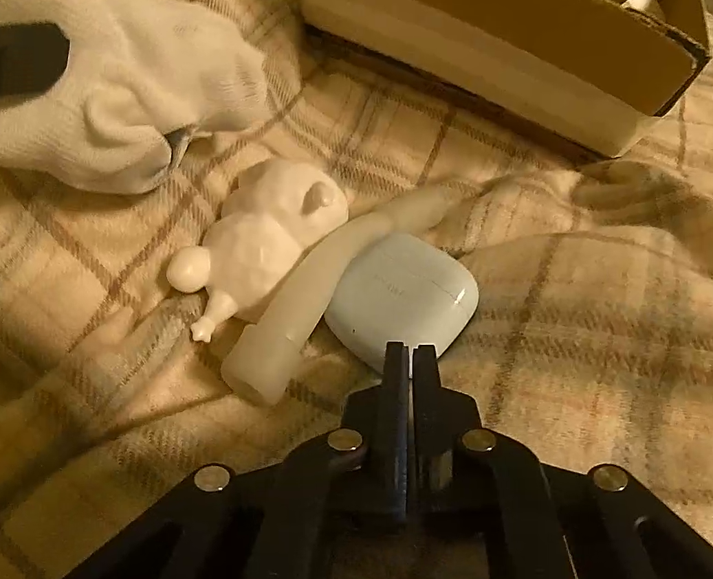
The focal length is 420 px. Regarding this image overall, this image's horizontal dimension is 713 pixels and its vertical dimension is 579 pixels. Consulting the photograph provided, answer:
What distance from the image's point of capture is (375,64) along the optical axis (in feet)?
0.751

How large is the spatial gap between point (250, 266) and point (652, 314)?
137mm

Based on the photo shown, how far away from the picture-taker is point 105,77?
90 mm

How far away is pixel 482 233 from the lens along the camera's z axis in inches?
7.02

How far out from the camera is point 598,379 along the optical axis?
0.113m

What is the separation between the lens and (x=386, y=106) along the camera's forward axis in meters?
0.231

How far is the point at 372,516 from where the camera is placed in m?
0.068

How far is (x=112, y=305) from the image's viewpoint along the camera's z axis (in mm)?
138

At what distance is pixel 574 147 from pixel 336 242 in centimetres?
15.5

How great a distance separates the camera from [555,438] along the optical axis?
4.26 inches

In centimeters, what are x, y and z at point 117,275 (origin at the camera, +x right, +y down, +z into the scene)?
(-9.0, -0.3, 14.2)

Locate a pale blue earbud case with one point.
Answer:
[402,294]

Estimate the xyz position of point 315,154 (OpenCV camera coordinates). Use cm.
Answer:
(-2.4, -7.3, 22.4)

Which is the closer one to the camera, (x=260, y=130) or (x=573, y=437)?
(x=573, y=437)

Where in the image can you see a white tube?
[313, 294]

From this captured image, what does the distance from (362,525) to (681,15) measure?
0.287m

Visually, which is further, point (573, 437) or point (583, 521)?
point (573, 437)

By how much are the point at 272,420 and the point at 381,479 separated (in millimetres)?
61

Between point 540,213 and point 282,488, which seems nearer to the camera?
point 282,488

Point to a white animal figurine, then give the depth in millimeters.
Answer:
(265, 239), 148 millimeters
